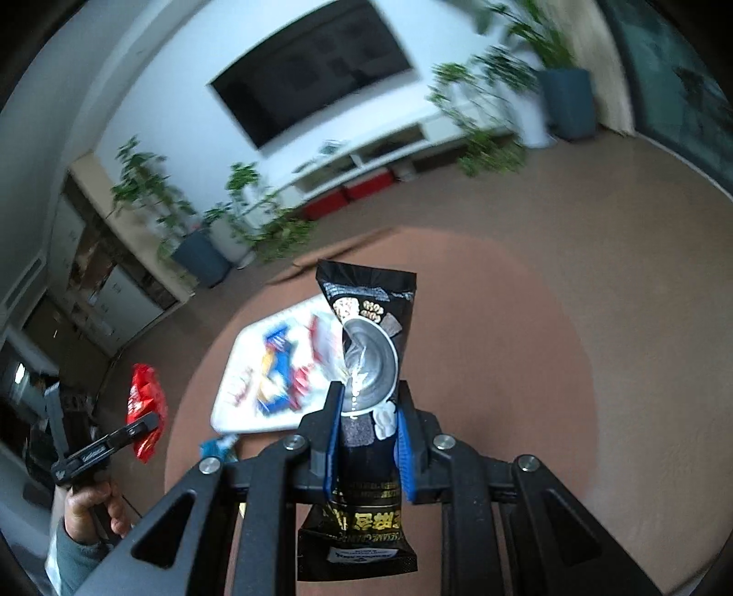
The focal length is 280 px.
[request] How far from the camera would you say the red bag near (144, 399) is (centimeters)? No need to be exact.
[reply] Estimated at 26 cm.
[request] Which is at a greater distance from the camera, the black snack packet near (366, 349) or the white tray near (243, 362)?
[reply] The white tray is more distant.
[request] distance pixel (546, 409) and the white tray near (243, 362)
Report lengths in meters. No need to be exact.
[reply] ~0.42 m
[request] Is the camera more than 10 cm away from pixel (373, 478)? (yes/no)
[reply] no
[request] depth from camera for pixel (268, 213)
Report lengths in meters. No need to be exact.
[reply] I'd estimate 2.01 m.
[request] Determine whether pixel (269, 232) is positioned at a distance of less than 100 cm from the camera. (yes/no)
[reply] no
